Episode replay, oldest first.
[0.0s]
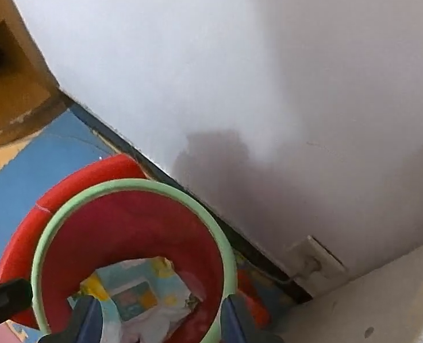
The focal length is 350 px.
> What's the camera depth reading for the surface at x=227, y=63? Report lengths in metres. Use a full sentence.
Relative to the camera, the surface at x=227, y=63 sits at a depth of 0.369 m.
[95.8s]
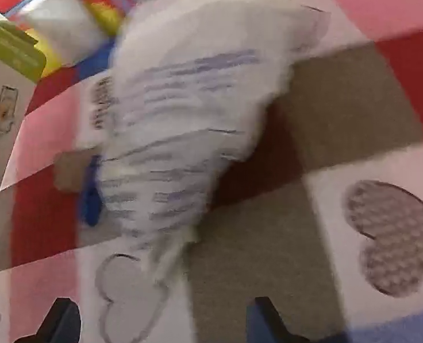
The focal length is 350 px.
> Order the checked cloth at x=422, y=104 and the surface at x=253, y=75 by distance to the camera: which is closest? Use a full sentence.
Between the checked cloth at x=422, y=104 and the surface at x=253, y=75, the one closer to the camera is the surface at x=253, y=75.
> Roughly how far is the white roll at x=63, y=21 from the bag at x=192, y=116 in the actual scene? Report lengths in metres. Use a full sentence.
The straight-line distance between the white roll at x=63, y=21 and the bag at x=192, y=116 is 0.196 m.
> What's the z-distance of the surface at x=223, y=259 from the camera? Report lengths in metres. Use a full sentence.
Seen from the camera, the surface at x=223, y=259 lies at a depth of 0.168 m.
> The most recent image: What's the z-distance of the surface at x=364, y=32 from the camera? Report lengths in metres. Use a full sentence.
From the lens, the surface at x=364, y=32 is about 0.192 m away.
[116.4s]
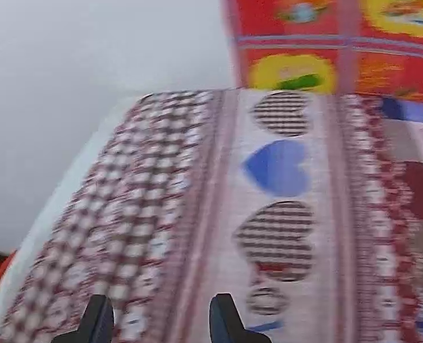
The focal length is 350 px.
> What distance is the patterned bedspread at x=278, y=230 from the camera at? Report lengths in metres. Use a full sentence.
Looking through the camera, the patterned bedspread at x=278, y=230 is about 0.285 m away.
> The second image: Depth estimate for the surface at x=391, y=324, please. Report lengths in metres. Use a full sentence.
From the look of it, the surface at x=391, y=324 is 0.125 m from the camera.
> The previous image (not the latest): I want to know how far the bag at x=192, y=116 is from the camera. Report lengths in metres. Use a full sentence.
The camera's distance to the bag at x=192, y=116 comes out to 0.137 m.
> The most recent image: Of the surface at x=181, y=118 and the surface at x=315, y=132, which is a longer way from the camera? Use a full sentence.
Depth comparison of the surface at x=181, y=118 and the surface at x=315, y=132: the farther is the surface at x=181, y=118.
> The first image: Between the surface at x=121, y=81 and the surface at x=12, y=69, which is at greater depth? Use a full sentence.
For the surface at x=121, y=81 versus the surface at x=12, y=69, the deeper object is the surface at x=12, y=69.
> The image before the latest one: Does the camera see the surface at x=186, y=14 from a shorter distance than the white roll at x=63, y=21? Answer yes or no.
Yes
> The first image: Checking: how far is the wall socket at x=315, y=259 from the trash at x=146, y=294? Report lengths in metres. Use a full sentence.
The estimated distance from the trash at x=146, y=294 to the wall socket at x=315, y=259 is 0.280 m.
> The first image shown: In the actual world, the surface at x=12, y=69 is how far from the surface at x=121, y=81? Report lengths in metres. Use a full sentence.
The actual distance between the surface at x=12, y=69 and the surface at x=121, y=81 is close to 0.649 m.
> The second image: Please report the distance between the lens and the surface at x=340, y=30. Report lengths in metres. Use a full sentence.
Seen from the camera, the surface at x=340, y=30 lies at a depth of 0.199 m.
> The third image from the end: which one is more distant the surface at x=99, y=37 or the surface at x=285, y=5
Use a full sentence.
Depth comparison of the surface at x=99, y=37 and the surface at x=285, y=5: the farther is the surface at x=99, y=37.
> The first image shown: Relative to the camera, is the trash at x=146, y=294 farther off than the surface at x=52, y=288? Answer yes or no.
Yes
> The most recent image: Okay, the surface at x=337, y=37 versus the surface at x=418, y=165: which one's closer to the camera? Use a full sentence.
Between the surface at x=337, y=37 and the surface at x=418, y=165, the one more in the foreground is the surface at x=418, y=165.
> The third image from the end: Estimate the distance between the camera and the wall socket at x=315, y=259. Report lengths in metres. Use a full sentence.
The z-distance from the camera to the wall socket at x=315, y=259 is 0.544 m.
